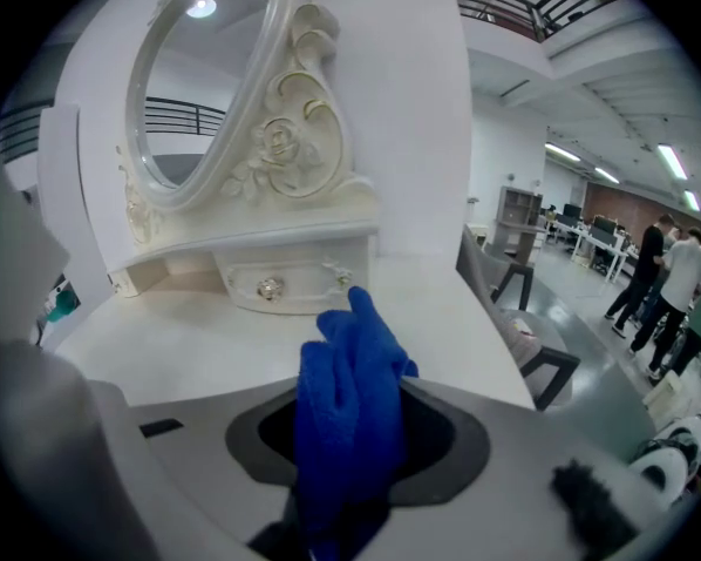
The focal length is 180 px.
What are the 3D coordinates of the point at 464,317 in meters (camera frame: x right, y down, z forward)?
(0.113, 0.036, 0.153)

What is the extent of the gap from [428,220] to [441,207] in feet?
0.10

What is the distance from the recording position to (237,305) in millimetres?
201

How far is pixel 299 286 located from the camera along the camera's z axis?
6.26 inches

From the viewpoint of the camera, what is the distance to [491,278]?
59.4 cm

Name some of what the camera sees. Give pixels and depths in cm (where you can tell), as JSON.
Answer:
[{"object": "small knobbed drawer", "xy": [265, 289], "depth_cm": 15.6}, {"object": "cloth", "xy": [348, 413], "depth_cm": 6.4}, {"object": "tabletop", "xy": [194, 339]}]

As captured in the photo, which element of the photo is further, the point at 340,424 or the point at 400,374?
the point at 400,374

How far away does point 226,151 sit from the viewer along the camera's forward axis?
0.21 metres

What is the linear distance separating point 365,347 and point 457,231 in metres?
0.27

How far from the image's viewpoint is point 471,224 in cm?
213.1

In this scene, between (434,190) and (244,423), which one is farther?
(434,190)

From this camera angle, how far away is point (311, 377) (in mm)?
70

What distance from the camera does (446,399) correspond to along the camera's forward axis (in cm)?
6.4

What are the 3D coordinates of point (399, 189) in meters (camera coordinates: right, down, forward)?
(0.071, -0.137, 0.243)

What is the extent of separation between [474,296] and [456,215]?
14.7cm

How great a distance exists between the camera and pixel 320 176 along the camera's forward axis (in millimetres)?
219

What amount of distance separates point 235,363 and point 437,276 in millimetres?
253

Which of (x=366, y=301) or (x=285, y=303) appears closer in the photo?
(x=366, y=301)
